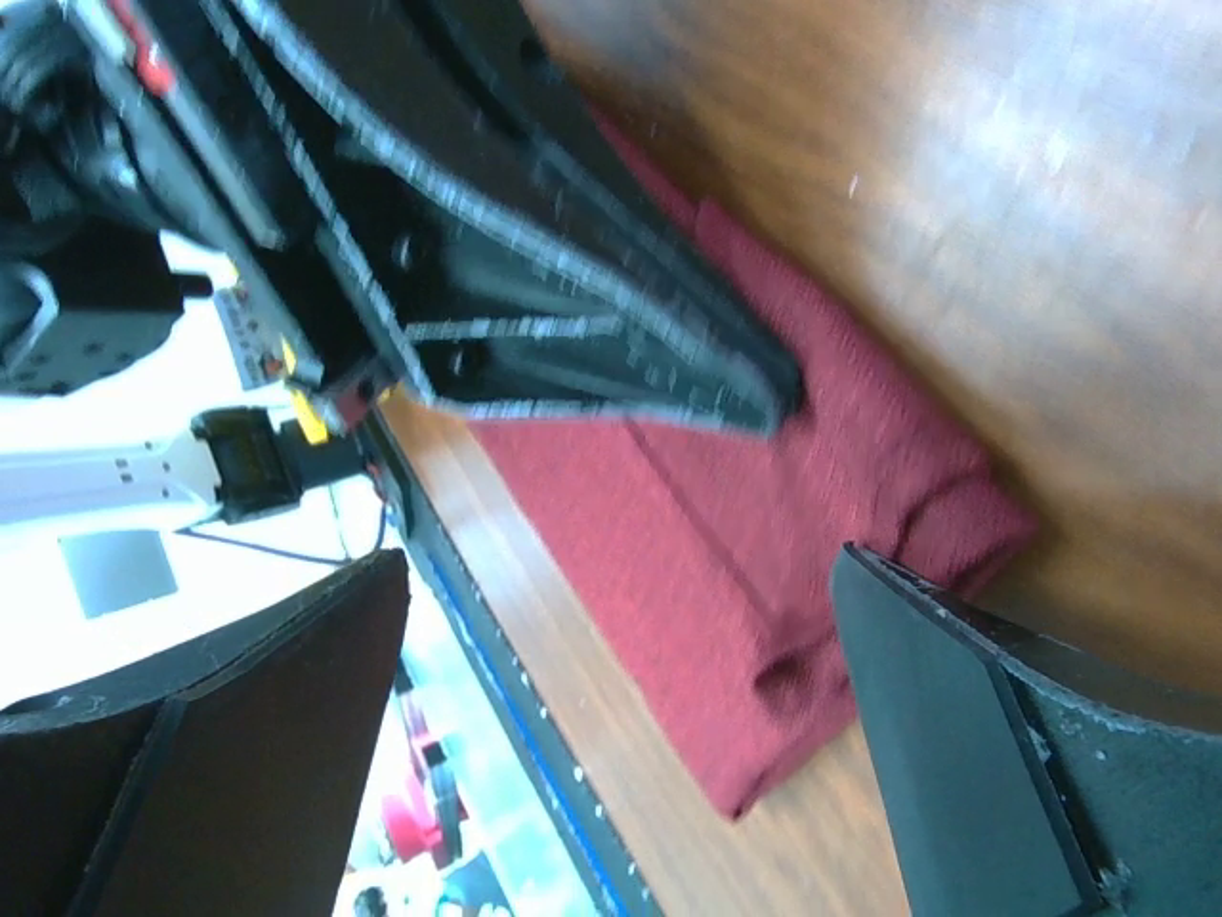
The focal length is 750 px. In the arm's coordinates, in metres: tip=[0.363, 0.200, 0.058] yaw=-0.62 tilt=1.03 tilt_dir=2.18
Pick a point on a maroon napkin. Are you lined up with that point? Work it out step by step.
Maroon napkin: at (697, 543)
Where the gripper would land if lowered straight down: (778, 494)
Offset right in the image: about -0.027 m
Offset up in the image: about -0.033 m
Image right, in the arm's axes = (cos(yaw), sin(yaw)) = (cos(-0.62), sin(-0.62)) = (0.814, -0.581)
Image up, in the arm's axes = (-sin(yaw), cos(yaw)) = (0.581, 0.814)
Move = offset right * image right + offset up * image up = -0.027 * (0.814, -0.581) + (-0.033) * (0.581, 0.814) = (-0.041, -0.011) m
Target = tip + move = (0.363, 0.200) + (-0.041, -0.011) = (0.322, 0.189) m
Length of the move = sqrt((-0.041)^2 + (-0.011)^2) = 0.042 m
Lined up (within 0.02 m)? 0.042 >= 0.02, so no
